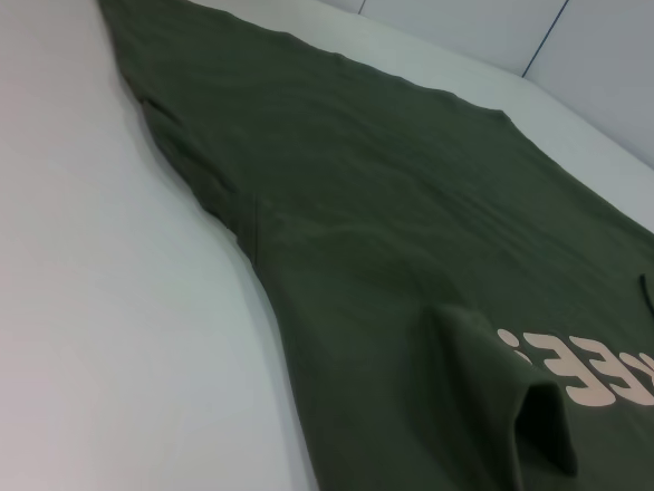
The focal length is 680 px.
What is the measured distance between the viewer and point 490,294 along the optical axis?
41.2cm

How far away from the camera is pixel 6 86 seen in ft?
1.228

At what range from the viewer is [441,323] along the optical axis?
330 mm

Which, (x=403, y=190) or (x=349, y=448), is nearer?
(x=349, y=448)

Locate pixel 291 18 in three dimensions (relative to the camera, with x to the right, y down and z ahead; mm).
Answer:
(-43, -281, 848)

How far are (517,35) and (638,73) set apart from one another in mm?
223

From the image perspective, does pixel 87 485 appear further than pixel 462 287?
No

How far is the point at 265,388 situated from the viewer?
0.264 metres

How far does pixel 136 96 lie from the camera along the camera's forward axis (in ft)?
1.436

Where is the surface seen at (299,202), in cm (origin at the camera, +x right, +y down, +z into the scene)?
(-1.6, -2.6, 40.3)

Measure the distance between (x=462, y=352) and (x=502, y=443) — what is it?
0.167 feet

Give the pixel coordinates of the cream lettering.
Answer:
(602,369)

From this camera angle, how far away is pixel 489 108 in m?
0.898

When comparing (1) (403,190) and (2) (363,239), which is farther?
(1) (403,190)

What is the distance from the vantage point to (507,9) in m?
1.189

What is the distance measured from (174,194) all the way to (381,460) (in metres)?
0.182

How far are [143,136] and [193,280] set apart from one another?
0.133 metres

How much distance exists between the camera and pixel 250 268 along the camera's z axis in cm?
32.9
